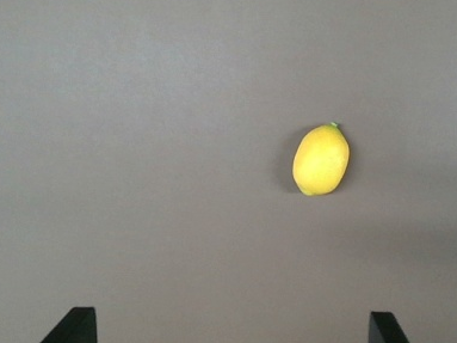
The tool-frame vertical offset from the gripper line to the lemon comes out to 2.7 centimetres up.
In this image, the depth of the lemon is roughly 54.1 centimetres.
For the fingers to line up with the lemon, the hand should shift 7.8 centimetres to the right.
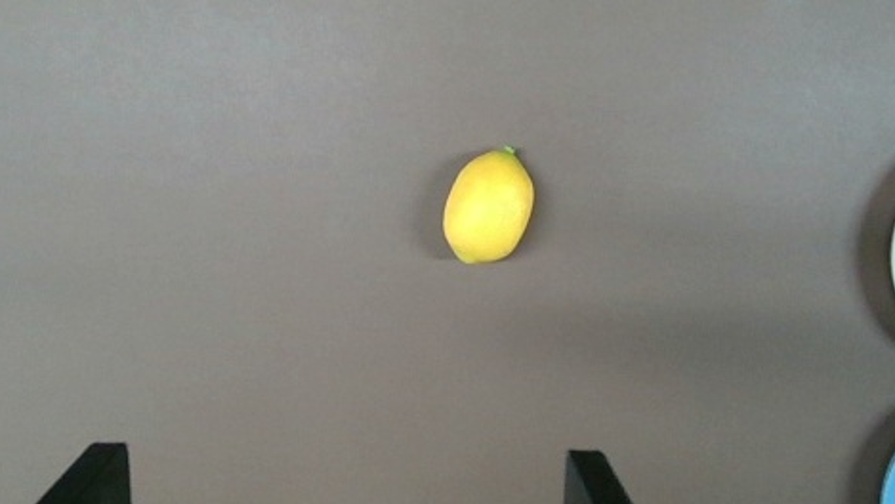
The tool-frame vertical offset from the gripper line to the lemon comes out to 2.9 centimetres up.
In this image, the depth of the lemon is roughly 54.0 centimetres.
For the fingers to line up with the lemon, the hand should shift 7.8 centimetres to the right.
